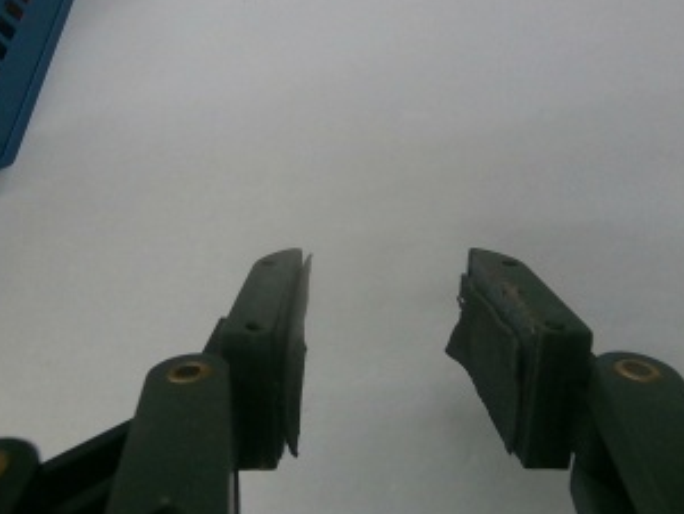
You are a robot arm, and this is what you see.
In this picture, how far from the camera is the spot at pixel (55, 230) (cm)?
24.5
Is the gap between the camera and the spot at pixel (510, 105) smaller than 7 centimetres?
No.
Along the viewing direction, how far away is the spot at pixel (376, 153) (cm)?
18.3
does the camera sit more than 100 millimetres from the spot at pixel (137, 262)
Yes.
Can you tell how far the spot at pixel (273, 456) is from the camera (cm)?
7.5
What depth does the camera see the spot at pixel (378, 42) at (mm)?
207
